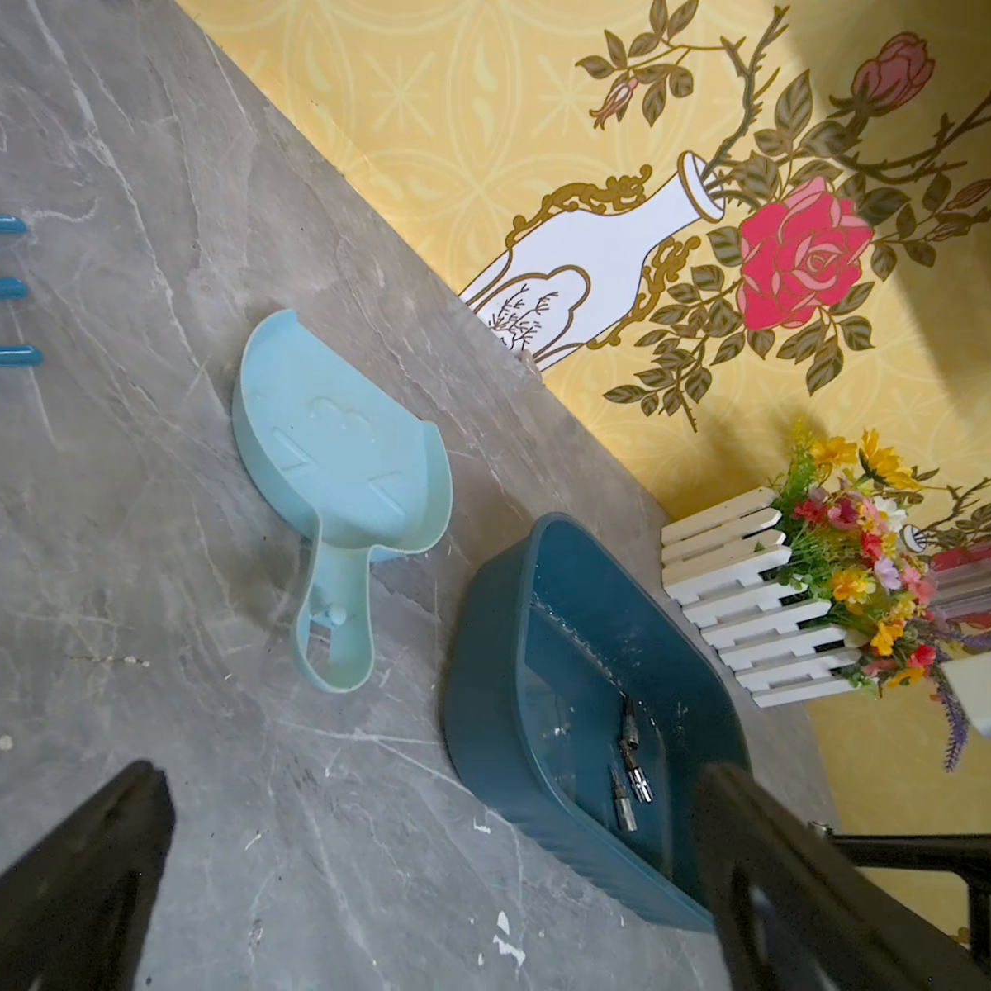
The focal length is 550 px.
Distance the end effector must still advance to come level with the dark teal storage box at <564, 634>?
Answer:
0.253 metres or so.
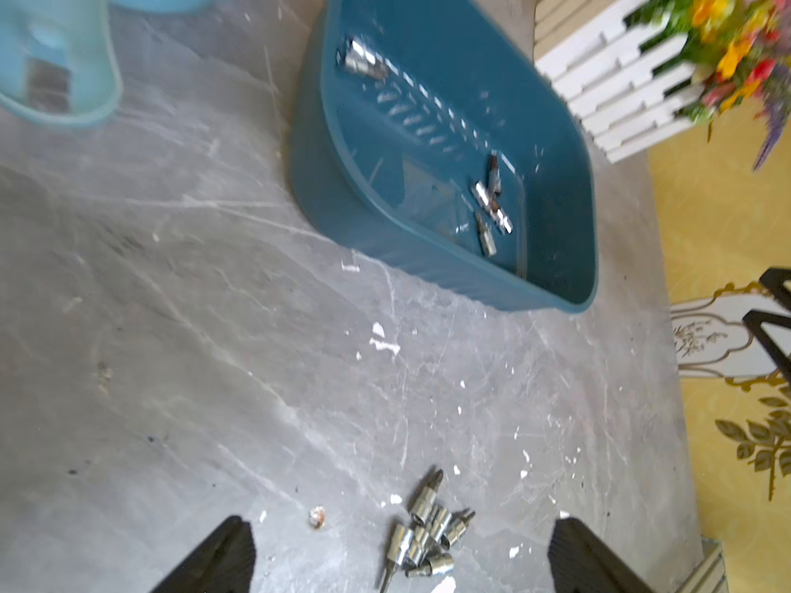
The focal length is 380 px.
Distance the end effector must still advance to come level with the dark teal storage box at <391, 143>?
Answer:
0.225 metres or so.
